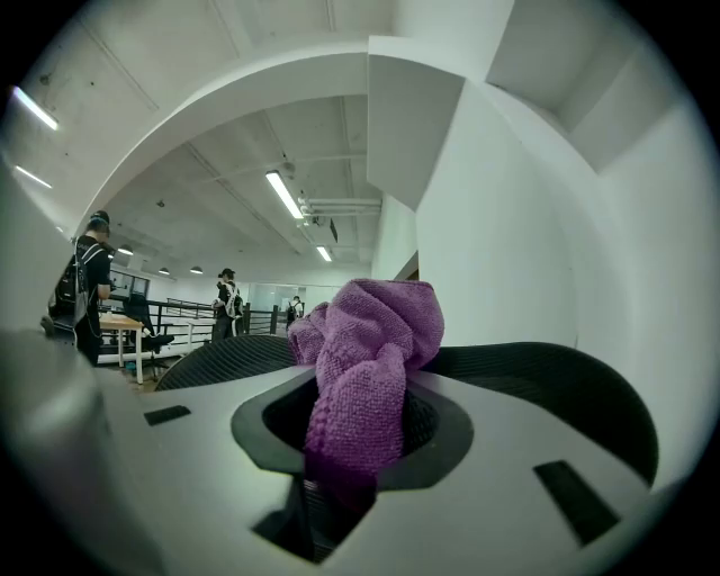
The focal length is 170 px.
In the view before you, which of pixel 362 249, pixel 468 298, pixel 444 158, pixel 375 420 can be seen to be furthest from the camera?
pixel 362 249

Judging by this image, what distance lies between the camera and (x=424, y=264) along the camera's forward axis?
0.447 metres

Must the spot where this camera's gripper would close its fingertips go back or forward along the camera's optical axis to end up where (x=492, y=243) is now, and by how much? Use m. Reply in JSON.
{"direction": "forward", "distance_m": 0.069}

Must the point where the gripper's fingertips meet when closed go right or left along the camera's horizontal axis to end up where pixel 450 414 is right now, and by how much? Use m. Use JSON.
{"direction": "right", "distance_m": 0.043}

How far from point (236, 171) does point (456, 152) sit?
3.155m

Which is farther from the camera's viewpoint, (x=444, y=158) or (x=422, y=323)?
(x=444, y=158)

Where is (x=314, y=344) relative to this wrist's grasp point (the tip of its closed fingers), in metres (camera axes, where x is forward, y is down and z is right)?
(0.000, -0.013, -0.021)

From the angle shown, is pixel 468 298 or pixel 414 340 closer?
pixel 414 340

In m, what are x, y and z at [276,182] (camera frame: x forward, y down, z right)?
(2.018, -1.391, -1.120)

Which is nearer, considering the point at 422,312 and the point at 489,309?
the point at 422,312

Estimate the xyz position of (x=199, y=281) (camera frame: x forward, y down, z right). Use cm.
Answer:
(426.7, -5.0, -502.3)

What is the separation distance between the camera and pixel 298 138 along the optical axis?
5.506ft

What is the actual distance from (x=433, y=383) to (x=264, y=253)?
557.7cm

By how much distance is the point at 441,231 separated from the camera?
33.4 cm

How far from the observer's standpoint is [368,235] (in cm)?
381.0

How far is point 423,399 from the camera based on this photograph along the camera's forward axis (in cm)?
6.3

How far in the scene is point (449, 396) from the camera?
62 mm

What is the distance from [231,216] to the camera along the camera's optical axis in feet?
10.628

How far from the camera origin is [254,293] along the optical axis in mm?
4609

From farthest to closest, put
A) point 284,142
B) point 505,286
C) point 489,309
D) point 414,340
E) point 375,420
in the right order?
point 284,142, point 489,309, point 505,286, point 414,340, point 375,420

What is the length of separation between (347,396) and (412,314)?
0.060 metres

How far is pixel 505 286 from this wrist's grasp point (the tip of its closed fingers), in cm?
18.5

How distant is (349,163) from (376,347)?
2.536 m

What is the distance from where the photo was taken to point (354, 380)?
69 millimetres

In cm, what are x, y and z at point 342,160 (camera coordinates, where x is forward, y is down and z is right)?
(203.1, -169.1, -20.3)

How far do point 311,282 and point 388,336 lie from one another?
15.647 feet

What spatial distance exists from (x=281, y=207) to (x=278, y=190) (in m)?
0.998
